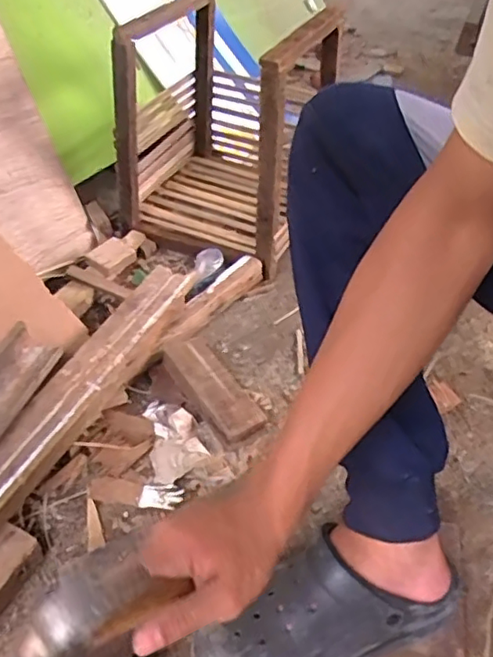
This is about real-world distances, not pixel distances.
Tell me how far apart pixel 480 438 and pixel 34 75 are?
37.38 inches

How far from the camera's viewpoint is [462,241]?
39.6 centimetres

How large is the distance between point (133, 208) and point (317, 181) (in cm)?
62.6

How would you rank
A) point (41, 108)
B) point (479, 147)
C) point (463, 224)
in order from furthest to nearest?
1. point (41, 108)
2. point (463, 224)
3. point (479, 147)

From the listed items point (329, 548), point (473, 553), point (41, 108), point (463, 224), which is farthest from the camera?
point (41, 108)

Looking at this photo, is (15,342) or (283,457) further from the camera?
(15,342)

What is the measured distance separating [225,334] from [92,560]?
16.59 inches

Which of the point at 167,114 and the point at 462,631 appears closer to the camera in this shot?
the point at 462,631

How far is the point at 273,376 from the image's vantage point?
88.7 centimetres

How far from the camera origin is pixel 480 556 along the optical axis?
70.8 centimetres

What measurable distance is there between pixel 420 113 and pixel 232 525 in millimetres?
365

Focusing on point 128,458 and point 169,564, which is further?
point 128,458

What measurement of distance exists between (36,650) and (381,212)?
0.394m

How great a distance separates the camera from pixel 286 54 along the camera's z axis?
832mm

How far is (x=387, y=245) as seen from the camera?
16.34 inches

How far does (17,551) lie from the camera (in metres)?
0.661

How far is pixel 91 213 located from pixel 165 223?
5.17 inches

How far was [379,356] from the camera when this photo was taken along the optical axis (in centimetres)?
42.1

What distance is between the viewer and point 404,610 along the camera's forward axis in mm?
583

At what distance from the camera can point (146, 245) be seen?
1074 mm

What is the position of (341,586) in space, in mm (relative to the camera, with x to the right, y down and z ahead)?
(88, 237, 576)

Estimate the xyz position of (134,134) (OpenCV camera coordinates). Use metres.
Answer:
(-0.197, -0.342, 1.046)

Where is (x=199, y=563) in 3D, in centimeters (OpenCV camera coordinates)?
(-2.9, 15.0, 40.1)
